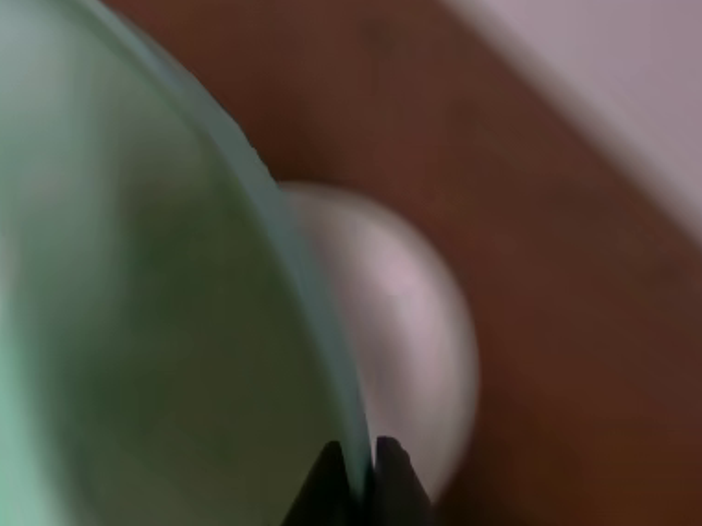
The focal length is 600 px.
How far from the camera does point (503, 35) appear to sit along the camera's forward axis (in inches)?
19.32

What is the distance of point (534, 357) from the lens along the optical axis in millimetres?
411

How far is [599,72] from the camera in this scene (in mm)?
500

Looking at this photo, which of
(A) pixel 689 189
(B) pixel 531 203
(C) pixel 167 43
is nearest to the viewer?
(C) pixel 167 43

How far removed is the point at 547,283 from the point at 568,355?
0.054m

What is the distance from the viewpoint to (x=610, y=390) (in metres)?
0.438

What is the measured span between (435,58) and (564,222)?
16.0 centimetres

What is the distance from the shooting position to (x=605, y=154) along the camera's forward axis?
1.684ft

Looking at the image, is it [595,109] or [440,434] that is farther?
[595,109]

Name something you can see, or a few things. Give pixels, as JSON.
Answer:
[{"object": "white plate", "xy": [43, 292]}]

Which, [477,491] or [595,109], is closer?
[477,491]

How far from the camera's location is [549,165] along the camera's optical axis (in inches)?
18.68

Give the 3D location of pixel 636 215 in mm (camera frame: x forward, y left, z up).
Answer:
(512, -245, 41)

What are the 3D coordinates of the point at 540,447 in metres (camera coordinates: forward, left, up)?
(0.392, -0.125, -0.122)

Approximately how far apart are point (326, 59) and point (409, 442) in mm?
248

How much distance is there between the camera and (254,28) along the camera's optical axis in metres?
0.376

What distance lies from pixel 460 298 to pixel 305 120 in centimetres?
15.2

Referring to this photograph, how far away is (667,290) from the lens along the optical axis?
0.504 metres
